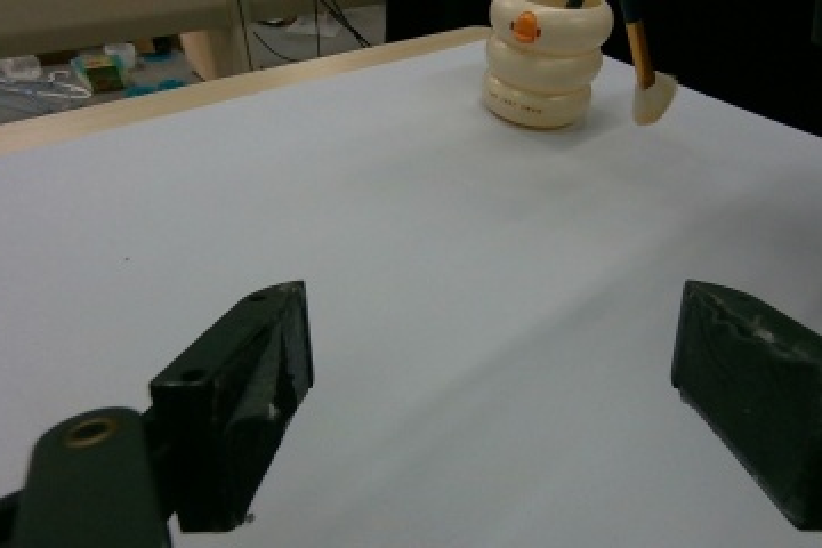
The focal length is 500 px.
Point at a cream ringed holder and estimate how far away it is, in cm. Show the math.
Location: (537, 69)
Opposite edges: (487, 57), (599, 67)
Size in the image = √((599 - 487)² + (67 - 57)²) = 112 px
Actual size ≈ 9.5 cm
Depth = focal length · actual size / size in the image = 500 · 9.5 / 112 = 42.4 cm
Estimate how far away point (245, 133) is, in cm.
39.9
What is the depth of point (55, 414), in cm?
21.2
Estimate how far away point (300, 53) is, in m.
2.176
